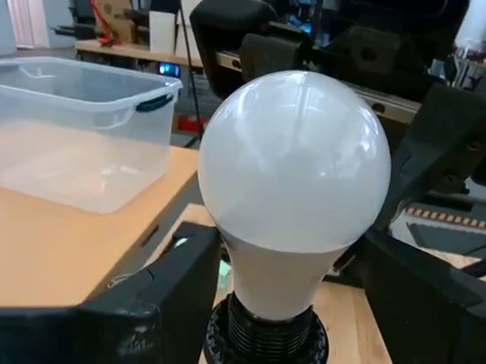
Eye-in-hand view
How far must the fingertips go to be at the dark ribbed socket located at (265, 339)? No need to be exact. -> Approximately 4 centimeters.
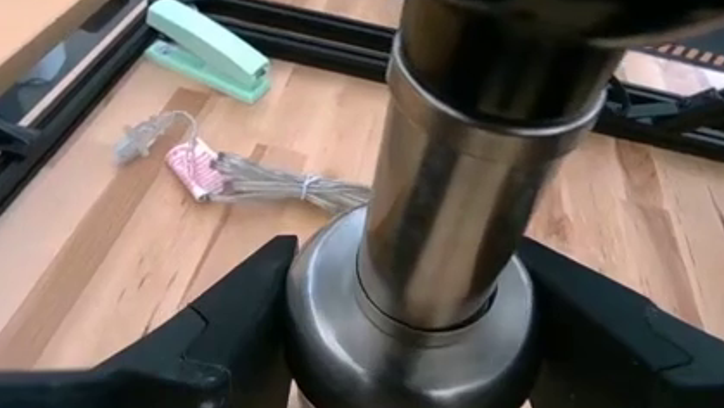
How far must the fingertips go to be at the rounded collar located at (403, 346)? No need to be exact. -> Approximately 3 centimeters.
